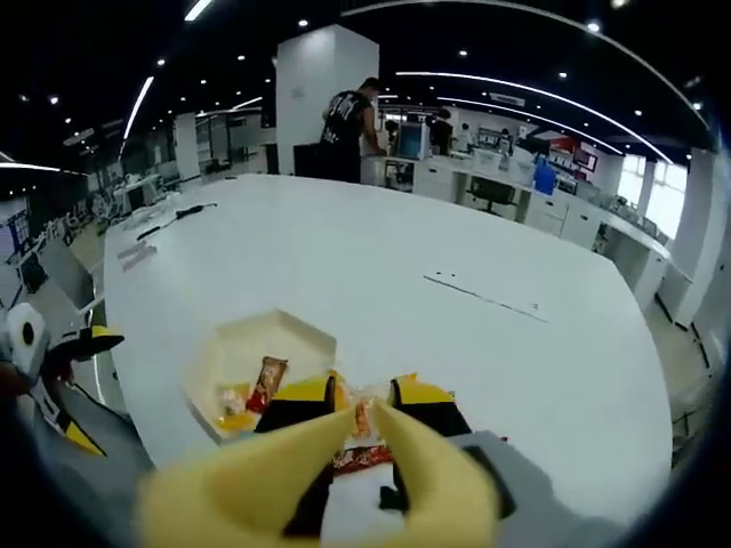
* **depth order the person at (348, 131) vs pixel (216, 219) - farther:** person at (348, 131)
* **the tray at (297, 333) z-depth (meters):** 0.338
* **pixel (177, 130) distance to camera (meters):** 3.701
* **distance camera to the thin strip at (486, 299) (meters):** 0.432
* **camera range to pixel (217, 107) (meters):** 4.227
